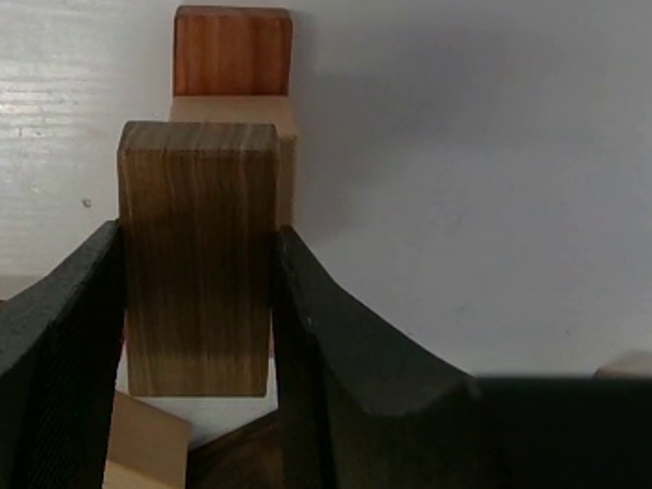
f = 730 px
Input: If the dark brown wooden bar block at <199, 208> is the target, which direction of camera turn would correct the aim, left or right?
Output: left
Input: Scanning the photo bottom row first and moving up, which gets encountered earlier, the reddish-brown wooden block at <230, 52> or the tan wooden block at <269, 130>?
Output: the tan wooden block
